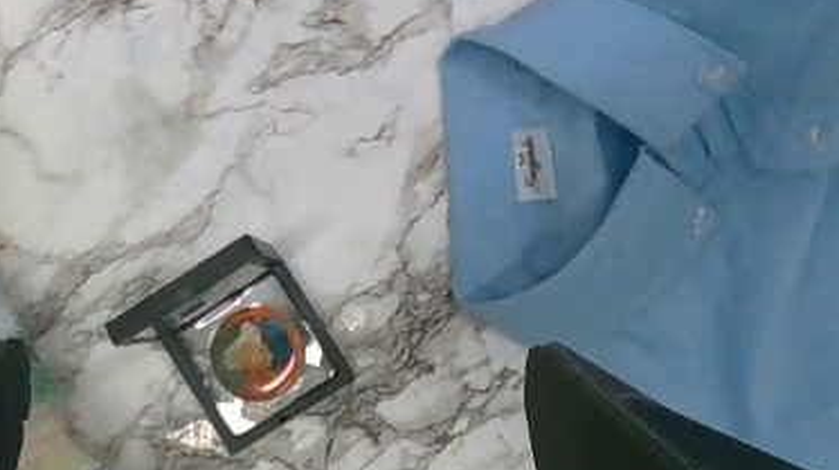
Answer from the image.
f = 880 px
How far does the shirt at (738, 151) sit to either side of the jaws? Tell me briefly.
Roughly 19.5 cm to the right for the shirt.

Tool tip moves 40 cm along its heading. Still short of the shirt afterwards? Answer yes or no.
No.

